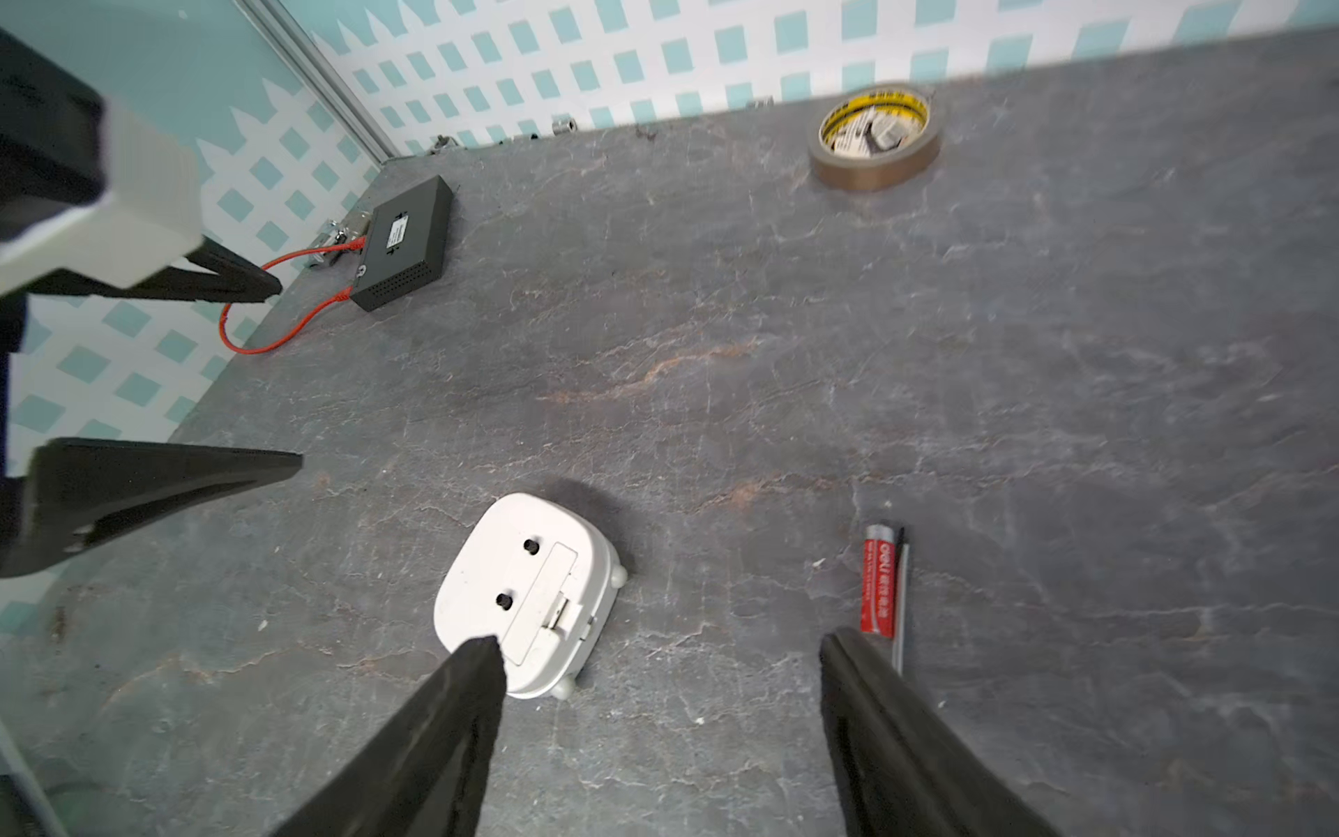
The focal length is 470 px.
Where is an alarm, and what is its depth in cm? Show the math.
Pixel: (521, 596)
Edge pixels: (455, 558), (600, 633)
Size in the image = sqrt((600 - 455)^2 + (633 - 558)^2) = 163 px
Real size ≈ 9.7 cm
Depth = focal length * real size / size in the image = 470 * 9.7 / 163 = 28.0 cm
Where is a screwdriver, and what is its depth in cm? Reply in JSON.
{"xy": [899, 602], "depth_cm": 22.8}
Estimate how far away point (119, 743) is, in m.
0.350
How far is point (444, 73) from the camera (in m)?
0.622
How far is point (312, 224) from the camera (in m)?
0.703
